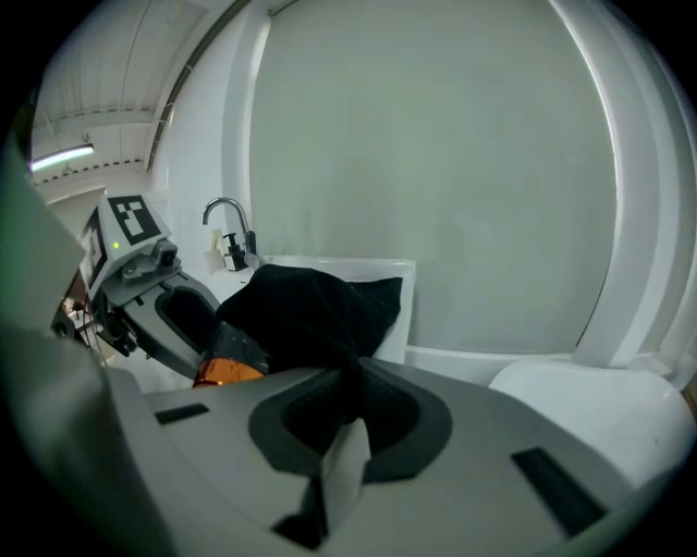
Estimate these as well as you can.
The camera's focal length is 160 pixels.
delta depth the surface at 488,285 vs the surface at 487,169, in inches? The surface at 488,285 is farther by 3.8 in.
what depth is the surface at 308,137 at
[inches] Looks like 19.5 in.
Kindly provide the distance between the surface at 369,242 and the surface at 487,169. [inches] 16.8 in
Compare the depth of the surface at 418,225 and the surface at 369,242. Which is farther? The surface at 369,242 is further away.
Next, the distance between the surface at 488,285 and the surface at 418,225. [inches] I get 11.6 in.
What is the distance between the camera and the surface at 245,171, in inches? Around 24.8 in.
How far does the camera sit from the surface at 342,265, in inches? 17.2 in or so.
What is the true 3D distance from the surface at 342,265 to the surface at 245,171, in inches? Best guess: 28.0 in.
